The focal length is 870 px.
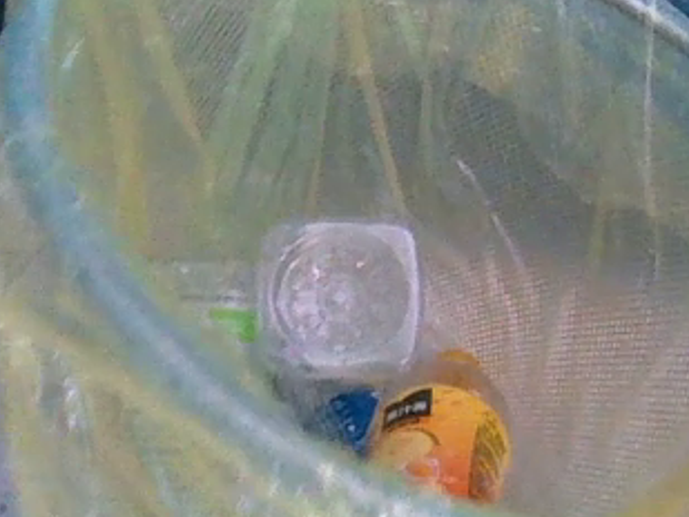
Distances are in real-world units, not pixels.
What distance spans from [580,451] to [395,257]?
0.15m

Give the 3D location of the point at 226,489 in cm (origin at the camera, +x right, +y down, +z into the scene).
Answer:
(-2.2, 4.4, 16.6)

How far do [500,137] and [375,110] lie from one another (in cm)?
5.6

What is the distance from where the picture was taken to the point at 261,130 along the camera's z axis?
1.201 feet

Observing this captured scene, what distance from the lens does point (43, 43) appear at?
0.671ft

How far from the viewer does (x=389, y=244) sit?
30.6 centimetres

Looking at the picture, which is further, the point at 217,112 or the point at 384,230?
the point at 217,112

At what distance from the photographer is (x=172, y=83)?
305 millimetres

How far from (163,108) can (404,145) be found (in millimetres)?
120

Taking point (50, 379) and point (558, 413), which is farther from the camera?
point (558, 413)

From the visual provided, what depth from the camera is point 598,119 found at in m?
0.35

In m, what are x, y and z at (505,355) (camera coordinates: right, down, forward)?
(0.080, 0.048, 0.428)

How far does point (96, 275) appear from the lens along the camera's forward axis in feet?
0.54

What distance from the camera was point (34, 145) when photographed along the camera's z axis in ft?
0.59

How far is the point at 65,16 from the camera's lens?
8.63 inches

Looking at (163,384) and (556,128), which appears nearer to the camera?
(163,384)

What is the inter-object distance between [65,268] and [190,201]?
198 mm
